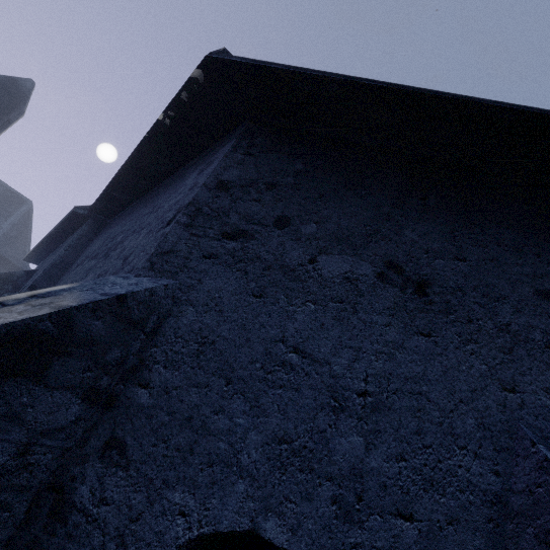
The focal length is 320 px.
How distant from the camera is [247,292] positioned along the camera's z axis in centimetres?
253

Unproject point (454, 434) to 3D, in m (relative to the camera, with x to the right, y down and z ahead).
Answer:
(1.08, 0.96, 1.92)

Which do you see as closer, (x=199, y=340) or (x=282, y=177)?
(x=199, y=340)

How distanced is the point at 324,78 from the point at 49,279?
23.8ft

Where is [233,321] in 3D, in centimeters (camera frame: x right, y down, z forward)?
(-31, 35, 242)

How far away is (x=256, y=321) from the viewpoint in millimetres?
2404

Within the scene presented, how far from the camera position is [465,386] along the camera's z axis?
6.70 ft

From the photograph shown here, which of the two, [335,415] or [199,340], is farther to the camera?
[199,340]

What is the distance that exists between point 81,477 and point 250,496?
105 centimetres

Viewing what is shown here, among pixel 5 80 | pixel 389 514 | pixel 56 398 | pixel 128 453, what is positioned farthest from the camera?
pixel 5 80

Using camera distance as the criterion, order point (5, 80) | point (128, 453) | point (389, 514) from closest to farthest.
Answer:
point (389, 514) → point (128, 453) → point (5, 80)

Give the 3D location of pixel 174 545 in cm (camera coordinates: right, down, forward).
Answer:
(-55, 149, 180)

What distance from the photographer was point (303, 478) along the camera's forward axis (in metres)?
1.89

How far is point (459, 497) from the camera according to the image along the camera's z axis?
5.79 ft

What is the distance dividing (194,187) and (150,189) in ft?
10.3

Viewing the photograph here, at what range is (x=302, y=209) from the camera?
2.90 metres

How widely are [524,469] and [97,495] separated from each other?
2.45 metres

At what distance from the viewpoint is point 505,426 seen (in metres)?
1.91

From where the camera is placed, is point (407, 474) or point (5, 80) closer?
point (407, 474)

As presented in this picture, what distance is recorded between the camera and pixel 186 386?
87.4 inches

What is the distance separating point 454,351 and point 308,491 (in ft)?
4.23

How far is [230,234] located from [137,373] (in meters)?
1.30

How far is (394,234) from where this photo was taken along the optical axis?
267 cm
